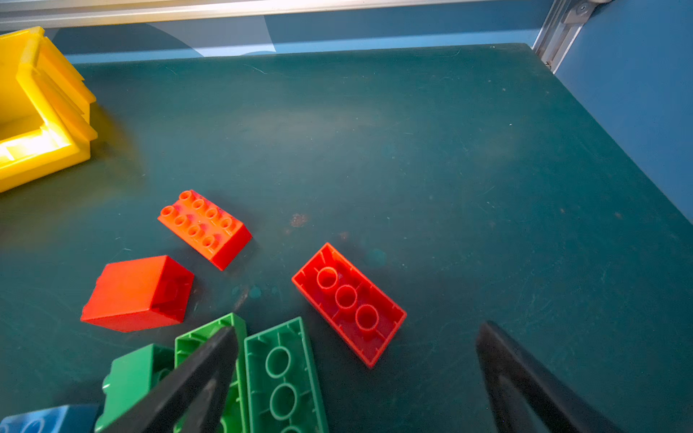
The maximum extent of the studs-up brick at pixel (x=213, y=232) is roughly seven centimetres.
